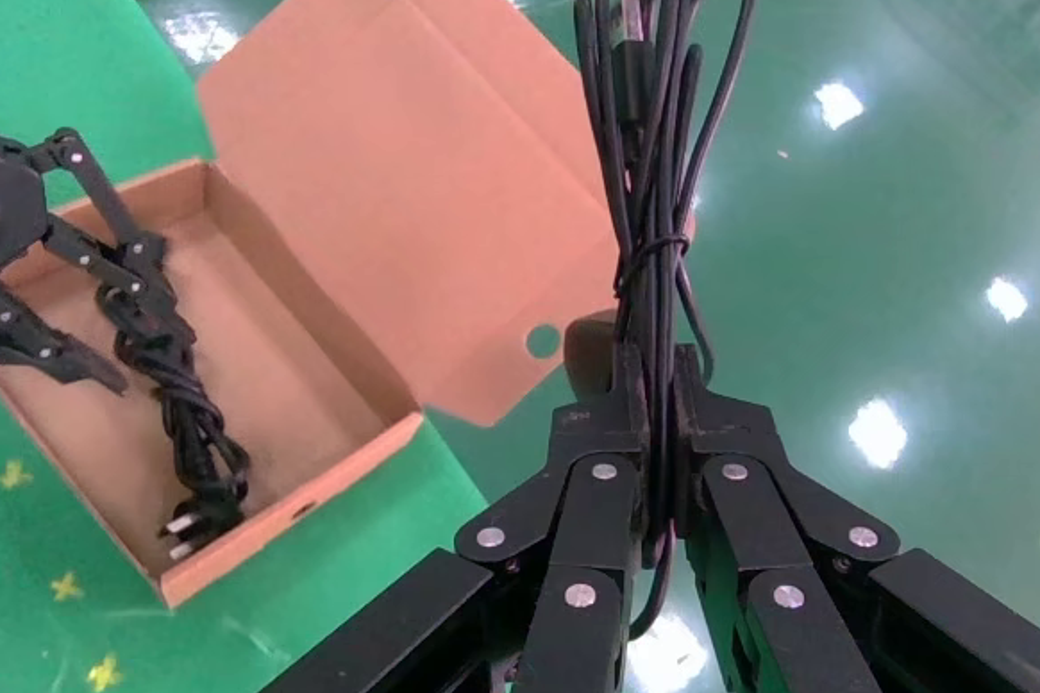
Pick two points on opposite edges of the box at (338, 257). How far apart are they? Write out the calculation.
Physical size ≈ 40.6 cm
Edge pixels: (79, 496), (560, 55)
Size in the image = √((560 − 79)² + (496 − 55)²) = 653 px
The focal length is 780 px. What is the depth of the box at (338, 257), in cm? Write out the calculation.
Depth = focal length × physical size ÷ size in the image = 780 × 40.6 ÷ 653 = 48.5 cm
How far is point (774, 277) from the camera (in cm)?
84.4
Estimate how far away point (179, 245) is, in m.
0.55
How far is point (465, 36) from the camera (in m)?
0.53
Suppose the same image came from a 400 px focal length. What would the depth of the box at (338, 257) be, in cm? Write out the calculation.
Depth = focal length × physical size ÷ size in the image = 400 × 40.6 ÷ 653 = 24.9 cm
